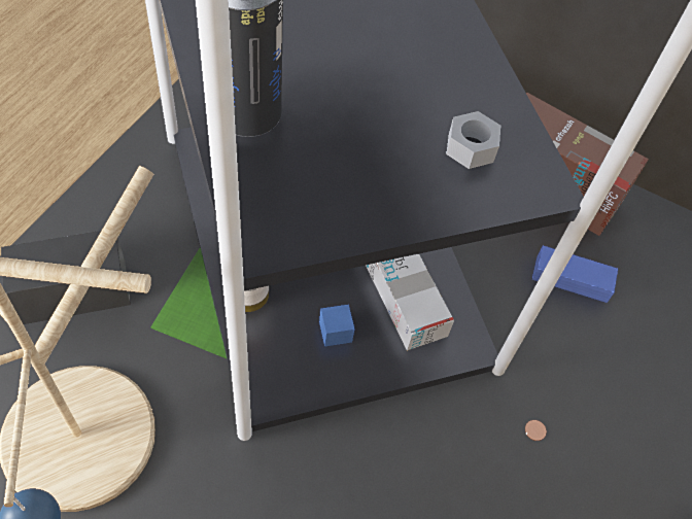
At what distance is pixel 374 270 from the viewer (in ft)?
2.937

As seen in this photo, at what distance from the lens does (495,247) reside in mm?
970

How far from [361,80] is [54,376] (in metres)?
0.437

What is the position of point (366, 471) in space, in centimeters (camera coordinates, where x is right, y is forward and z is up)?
(2.0, 80.8, -21.3)

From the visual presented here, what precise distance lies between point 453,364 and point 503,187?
286mm

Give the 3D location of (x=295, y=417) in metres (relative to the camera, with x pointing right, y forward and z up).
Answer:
(-0.052, 0.823, -0.162)

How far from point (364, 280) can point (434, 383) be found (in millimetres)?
141

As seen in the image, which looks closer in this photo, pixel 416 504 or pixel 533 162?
pixel 533 162

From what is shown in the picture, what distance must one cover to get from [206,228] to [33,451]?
0.305m

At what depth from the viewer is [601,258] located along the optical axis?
3.195ft

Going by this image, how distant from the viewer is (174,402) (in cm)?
83.2

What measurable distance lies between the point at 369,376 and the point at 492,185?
0.969 feet

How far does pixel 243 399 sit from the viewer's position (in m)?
0.727

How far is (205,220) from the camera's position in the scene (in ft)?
3.076

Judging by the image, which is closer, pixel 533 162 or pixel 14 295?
pixel 533 162

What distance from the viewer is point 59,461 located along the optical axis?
0.775m

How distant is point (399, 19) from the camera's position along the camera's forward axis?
2.394 ft

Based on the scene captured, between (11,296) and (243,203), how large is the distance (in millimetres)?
346

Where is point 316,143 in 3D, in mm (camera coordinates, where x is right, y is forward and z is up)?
(-23, 642, 93)

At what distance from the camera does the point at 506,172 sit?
641 millimetres
